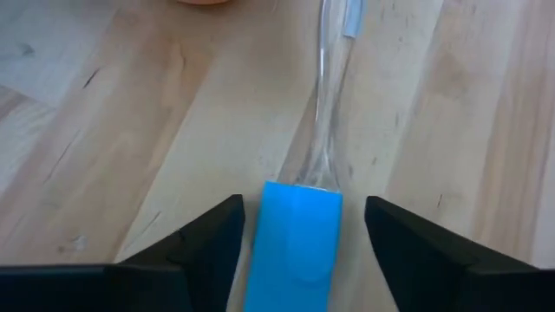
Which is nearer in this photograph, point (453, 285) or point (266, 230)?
point (453, 285)

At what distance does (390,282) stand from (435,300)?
2.4 centimetres

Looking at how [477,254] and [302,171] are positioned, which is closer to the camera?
[477,254]

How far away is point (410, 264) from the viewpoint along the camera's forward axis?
78 millimetres

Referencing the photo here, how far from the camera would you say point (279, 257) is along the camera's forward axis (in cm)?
9.6

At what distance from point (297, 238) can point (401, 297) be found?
0.036 metres

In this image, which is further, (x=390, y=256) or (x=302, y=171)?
(x=302, y=171)

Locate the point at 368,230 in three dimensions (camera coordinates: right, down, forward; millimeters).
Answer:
(35, 29, 111)

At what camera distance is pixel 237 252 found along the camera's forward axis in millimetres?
101

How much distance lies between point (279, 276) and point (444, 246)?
5.2 centimetres

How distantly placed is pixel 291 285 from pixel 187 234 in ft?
0.140

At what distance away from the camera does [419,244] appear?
74 mm

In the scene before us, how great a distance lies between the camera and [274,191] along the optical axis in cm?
9.9

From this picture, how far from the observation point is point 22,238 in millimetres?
95

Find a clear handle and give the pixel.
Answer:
(329,95)

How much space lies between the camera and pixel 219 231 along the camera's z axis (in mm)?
80

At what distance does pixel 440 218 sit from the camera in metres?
0.113

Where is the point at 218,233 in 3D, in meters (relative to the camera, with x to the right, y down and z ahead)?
(-0.017, 0.021, 0.079)
